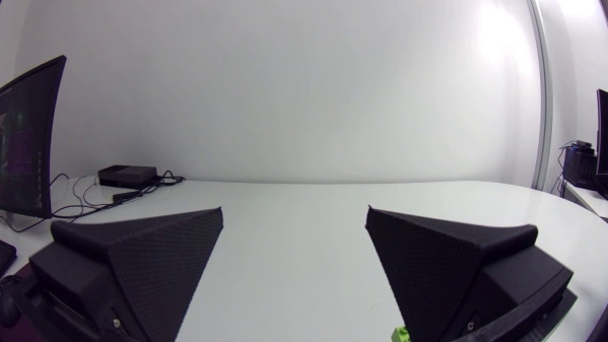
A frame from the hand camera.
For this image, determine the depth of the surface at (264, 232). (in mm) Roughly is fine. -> 470 millimetres.
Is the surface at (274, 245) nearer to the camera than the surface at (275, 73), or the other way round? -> The surface at (274, 245).
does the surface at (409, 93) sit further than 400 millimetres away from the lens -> Yep.
